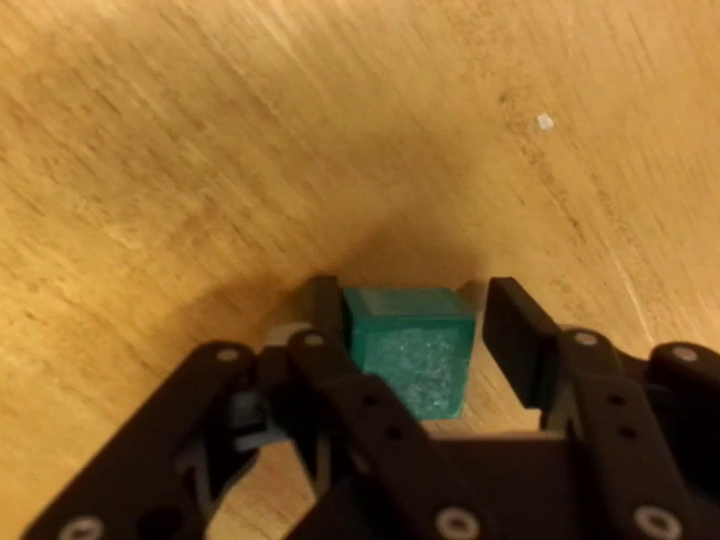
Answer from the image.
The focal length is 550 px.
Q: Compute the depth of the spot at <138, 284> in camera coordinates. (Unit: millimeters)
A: The spot at <138, 284> sits about 159 mm away.
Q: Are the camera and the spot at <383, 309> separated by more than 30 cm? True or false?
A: False.
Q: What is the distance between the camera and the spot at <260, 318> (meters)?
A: Close to 0.169 m.
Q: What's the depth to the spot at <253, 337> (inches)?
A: 6.7 in or so.
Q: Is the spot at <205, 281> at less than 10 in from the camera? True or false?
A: True.
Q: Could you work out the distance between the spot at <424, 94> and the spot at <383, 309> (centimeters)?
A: The distance is about 6.2 cm.
